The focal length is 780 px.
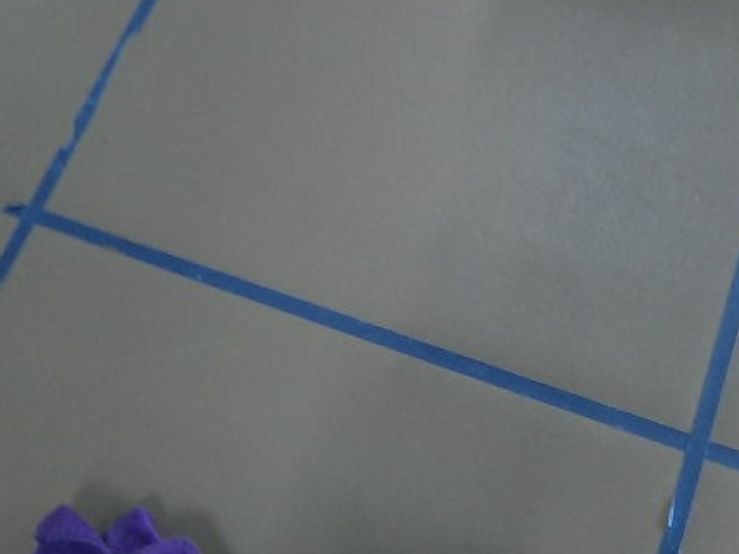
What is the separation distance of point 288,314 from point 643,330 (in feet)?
0.646

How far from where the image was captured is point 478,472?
401 mm

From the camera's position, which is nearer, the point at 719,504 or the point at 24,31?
the point at 719,504

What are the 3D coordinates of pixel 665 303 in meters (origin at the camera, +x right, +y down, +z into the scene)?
(0.163, 0.015, 0.417)

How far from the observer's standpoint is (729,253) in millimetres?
421

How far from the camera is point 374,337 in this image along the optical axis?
0.432 m

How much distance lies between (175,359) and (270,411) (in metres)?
0.062

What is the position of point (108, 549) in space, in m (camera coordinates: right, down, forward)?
(-0.123, 0.129, 0.375)

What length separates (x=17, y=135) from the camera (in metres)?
0.502

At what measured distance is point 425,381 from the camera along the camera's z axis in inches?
16.55

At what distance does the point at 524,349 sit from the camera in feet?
1.374

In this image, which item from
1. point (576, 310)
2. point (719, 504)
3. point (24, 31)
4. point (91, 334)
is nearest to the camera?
point (719, 504)

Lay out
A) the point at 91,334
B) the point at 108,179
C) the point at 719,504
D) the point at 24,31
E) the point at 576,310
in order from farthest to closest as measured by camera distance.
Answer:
the point at 24,31 > the point at 108,179 > the point at 91,334 > the point at 576,310 > the point at 719,504

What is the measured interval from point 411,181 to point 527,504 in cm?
19.5

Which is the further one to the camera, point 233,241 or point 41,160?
point 41,160

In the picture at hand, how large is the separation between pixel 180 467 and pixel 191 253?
12.2 centimetres

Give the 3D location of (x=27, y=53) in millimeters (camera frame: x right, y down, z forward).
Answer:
(-217, -142, 521)

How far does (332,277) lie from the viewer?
447mm

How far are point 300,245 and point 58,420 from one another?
6.43 inches

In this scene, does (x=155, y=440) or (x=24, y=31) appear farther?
(x=24, y=31)

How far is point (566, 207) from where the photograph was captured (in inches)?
17.41

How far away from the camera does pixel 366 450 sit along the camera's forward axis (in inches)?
16.24

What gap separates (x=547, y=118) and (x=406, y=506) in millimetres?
239
